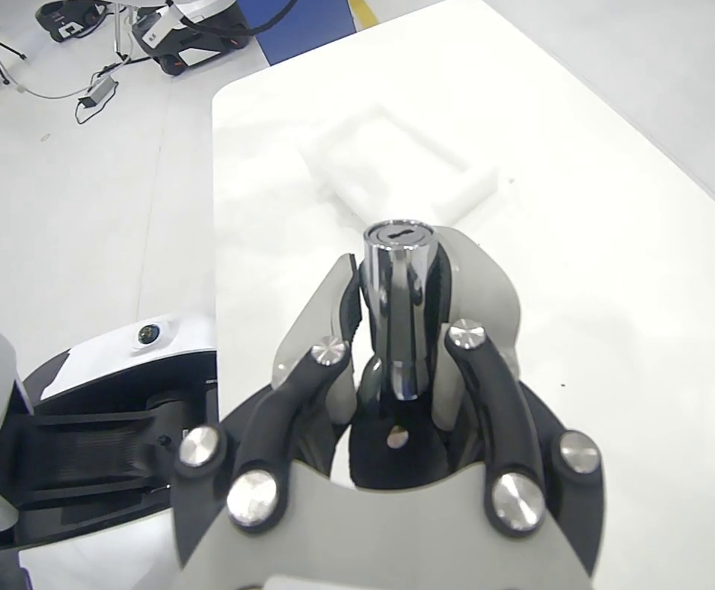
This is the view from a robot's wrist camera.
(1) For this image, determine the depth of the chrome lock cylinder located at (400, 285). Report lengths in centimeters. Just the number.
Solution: 10.6
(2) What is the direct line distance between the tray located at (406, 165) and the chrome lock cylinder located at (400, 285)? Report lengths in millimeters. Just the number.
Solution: 414
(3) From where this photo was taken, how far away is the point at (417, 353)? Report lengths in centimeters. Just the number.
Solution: 11.1
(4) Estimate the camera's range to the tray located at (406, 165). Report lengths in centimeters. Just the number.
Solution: 47.6
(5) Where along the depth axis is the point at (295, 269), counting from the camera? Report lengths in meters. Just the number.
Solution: 0.461
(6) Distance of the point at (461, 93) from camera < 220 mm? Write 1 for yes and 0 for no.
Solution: 0
